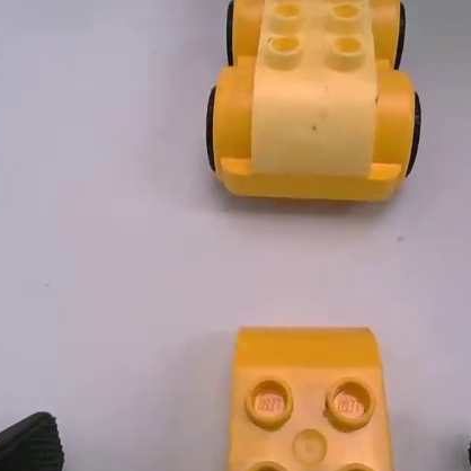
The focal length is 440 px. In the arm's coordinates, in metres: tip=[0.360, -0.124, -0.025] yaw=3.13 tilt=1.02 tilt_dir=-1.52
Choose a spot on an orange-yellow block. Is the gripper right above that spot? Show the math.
Orange-yellow block: pixel (311, 450)
Spot straight below the gripper: (267, 434)
Offset right in the image ≈ 0.010 m
Offset up in the image ≈ -0.005 m
Image right, in the arm's axes = (cos(yaw), sin(yaw)) = (cos(3.13), sin(3.13)) = (-1.000, 0.012)
Image up, in the arm's axes = (-sin(yaw), cos(yaw)) = (-0.012, -1.000)
Move = offset right × image right + offset up × image up = 0.010 × (-1.000, 0.012) + (-0.005) × (-0.012, -1.000) = (-0.010, 0.005) m
New position = tip + move = (0.360, -0.124) + (-0.010, 0.005) = (0.350, -0.119) m
Distance to move = √((-0.010)² + 0.005²) = 0.011 m
Lined up (within 0.02 m)? 0.011 < 0.02, so yes
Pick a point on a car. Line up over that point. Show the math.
Car: pixel (312, 125)
Spot straight below the gripper: (267, 434)
Offset right in the image ≈ 0.014 m
Offset up in the image ≈ 0.072 m
Image right, in the arm's axes = (cos(yaw), sin(yaw)) = (cos(3.13), sin(3.13)) = (-1.000, 0.012)
Image up, in the arm's axes = (-sin(yaw), cos(yaw)) = (-0.012, -1.000)
Move = offset right × image right + offset up × image up = 0.014 × (-1.000, 0.012) + 0.072 × (-0.012, -1.000) = (-0.015, -0.072) m
New position = tip + move = (0.360, -0.124) + (-0.015, -0.072) = (0.345, -0.196) m
Distance to move = √((-0.015)² + (-0.072)²) = 0.074 m
Already lined up (within 0.02 m)? 0.074 ≥ 0.02, so no
